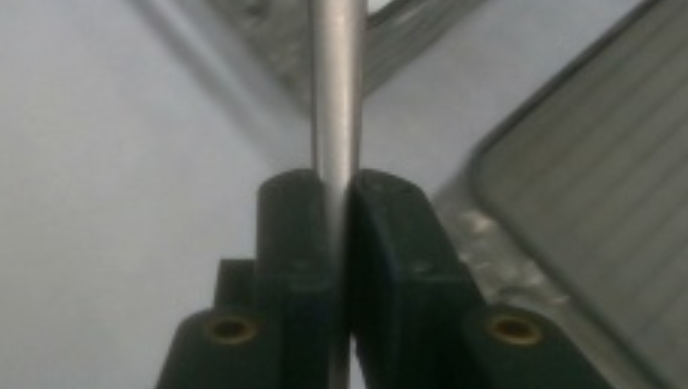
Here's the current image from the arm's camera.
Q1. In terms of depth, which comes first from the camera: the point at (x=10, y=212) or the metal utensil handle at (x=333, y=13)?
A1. The metal utensil handle at (x=333, y=13).

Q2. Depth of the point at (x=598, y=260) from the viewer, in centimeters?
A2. Roughly 24.3 cm.

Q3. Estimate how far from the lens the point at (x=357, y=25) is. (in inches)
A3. Roughly 3.5 in.

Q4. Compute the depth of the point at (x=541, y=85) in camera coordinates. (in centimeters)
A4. Roughly 25.6 cm.

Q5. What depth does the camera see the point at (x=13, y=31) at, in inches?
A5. Roughly 9.1 in.

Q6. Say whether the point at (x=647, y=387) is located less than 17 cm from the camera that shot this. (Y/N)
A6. N.

